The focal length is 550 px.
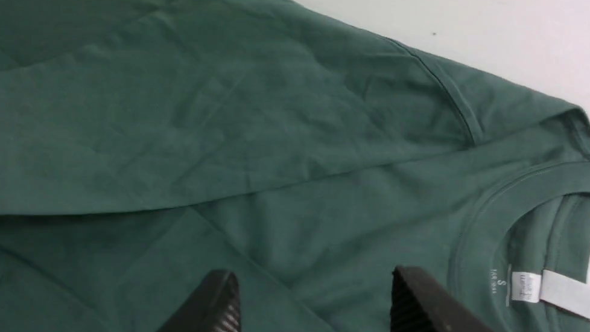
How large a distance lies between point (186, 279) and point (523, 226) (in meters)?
0.243

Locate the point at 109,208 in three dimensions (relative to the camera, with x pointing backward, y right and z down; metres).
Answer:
(-0.420, -0.142, 0.033)

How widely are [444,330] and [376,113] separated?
0.359 m

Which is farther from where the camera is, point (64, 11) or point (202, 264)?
point (64, 11)

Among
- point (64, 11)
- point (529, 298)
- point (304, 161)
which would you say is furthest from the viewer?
point (64, 11)

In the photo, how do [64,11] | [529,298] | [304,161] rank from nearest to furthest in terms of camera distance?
[529,298]
[304,161]
[64,11]

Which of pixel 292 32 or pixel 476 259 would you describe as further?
pixel 292 32

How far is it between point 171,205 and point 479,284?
0.231 meters

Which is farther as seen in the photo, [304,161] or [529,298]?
[304,161]

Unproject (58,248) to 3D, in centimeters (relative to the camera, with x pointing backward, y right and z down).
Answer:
(-41.0, -17.6, 6.1)

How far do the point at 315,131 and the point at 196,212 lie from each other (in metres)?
0.112

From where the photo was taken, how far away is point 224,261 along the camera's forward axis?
0.398m

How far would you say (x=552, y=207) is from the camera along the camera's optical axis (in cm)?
39.0

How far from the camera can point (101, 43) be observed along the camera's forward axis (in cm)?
47.7

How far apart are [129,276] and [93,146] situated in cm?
11.3

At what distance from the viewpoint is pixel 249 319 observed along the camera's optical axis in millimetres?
381

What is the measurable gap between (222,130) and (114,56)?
121 mm

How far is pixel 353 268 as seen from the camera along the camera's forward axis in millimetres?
389

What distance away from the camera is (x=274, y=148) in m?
0.430

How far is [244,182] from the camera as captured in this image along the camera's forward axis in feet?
1.381

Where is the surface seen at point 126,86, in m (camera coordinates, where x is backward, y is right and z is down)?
(-0.460, -0.141, -0.066)

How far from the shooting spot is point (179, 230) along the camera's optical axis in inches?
16.13

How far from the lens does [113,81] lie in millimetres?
462
